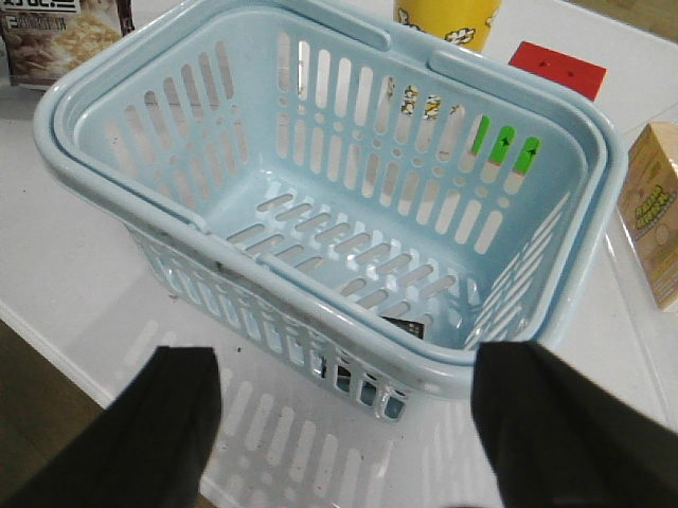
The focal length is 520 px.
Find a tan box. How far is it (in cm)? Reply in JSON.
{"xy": [648, 206], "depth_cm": 47.6}
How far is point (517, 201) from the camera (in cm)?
39.4
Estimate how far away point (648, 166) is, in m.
0.479
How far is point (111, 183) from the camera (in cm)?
27.3
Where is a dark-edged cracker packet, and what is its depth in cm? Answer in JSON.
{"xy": [50, 36], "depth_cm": 53.5}
